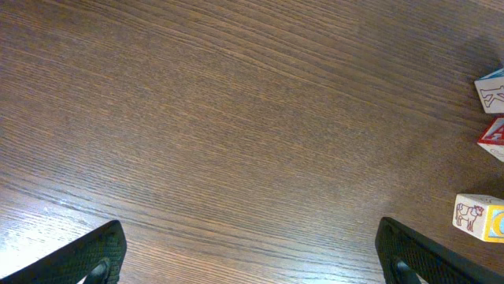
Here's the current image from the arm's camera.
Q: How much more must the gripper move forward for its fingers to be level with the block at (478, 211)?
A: 3.6 in.
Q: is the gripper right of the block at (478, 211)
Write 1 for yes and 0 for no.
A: 0
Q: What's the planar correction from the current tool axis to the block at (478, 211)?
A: Right: 7.3 in, then down: 2.7 in.
